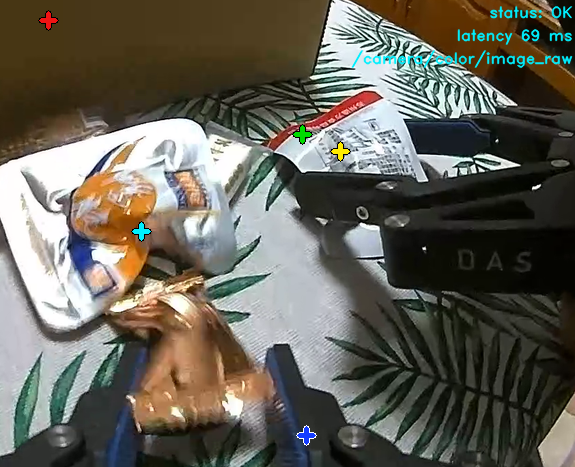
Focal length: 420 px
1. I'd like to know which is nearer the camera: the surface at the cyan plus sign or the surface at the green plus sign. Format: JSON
{"result": "surface at the cyan plus sign"}
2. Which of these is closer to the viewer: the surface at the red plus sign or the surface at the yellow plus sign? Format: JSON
{"result": "surface at the red plus sign"}
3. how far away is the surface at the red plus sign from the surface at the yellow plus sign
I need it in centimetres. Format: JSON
{"result_cm": 13.6}
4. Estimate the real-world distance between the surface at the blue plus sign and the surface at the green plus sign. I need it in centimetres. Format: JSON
{"result_cm": 13.6}
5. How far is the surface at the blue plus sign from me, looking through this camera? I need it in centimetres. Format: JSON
{"result_cm": 8.2}
